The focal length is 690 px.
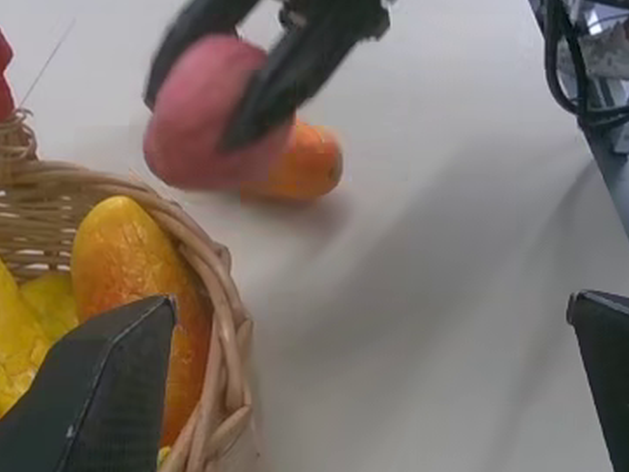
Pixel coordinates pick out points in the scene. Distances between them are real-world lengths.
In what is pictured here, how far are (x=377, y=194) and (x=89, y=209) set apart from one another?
0.183 meters

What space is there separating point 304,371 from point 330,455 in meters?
0.046

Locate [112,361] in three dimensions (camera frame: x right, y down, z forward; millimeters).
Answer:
(-22, 14, 75)

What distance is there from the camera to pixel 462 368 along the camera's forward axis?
0.316 m

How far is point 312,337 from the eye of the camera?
33.2cm

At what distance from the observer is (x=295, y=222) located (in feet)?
1.309

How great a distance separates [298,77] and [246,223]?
6.59 inches

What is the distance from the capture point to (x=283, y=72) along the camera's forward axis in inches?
9.51

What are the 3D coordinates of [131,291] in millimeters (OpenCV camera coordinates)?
(-67, 21, 250)

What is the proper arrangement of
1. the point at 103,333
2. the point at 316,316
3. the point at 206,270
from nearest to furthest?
the point at 103,333, the point at 206,270, the point at 316,316

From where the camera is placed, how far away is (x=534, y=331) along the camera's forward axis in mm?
331

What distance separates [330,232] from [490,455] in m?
0.158

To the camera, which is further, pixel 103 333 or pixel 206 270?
pixel 206 270

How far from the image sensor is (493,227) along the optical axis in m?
0.390

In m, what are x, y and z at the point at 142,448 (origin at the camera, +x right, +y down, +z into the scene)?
(-0.021, 0.026, 0.082)

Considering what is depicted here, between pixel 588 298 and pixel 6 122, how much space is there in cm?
24.1

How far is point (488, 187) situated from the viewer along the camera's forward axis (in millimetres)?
417

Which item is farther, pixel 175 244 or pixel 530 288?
pixel 530 288

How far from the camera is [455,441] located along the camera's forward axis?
0.941 feet

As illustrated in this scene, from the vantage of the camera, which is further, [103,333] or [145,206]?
[145,206]

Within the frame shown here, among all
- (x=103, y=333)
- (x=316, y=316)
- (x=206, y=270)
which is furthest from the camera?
(x=316, y=316)

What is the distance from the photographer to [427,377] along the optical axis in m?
0.313

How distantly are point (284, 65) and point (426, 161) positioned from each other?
213 mm
